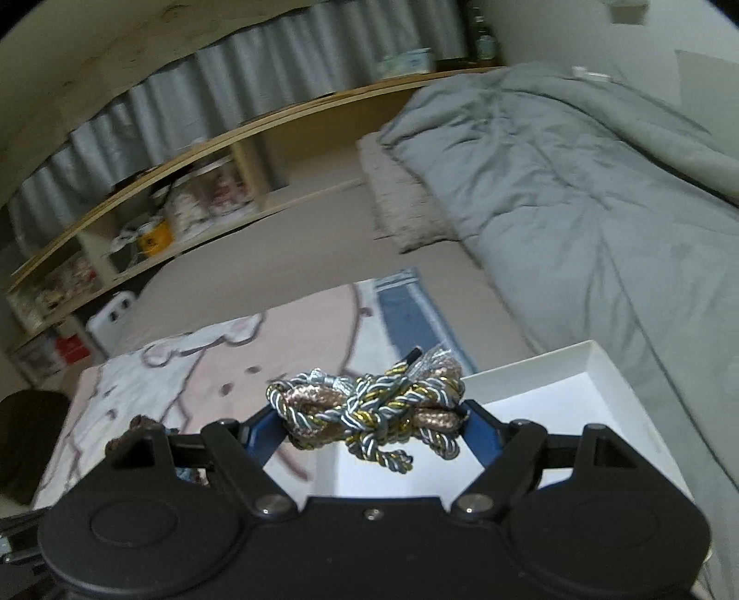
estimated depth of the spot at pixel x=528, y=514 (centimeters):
5
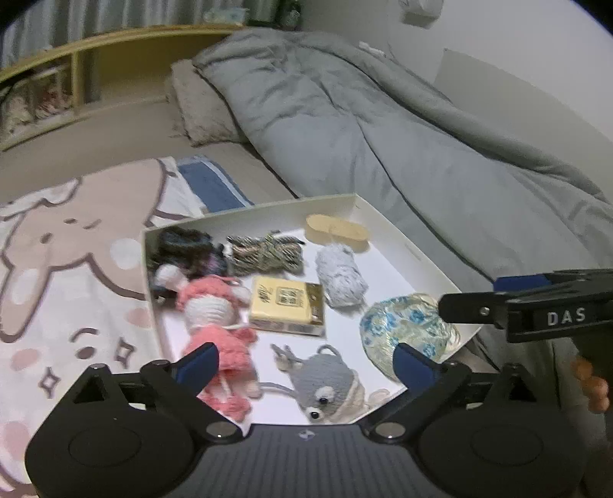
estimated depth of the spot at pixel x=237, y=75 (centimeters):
56
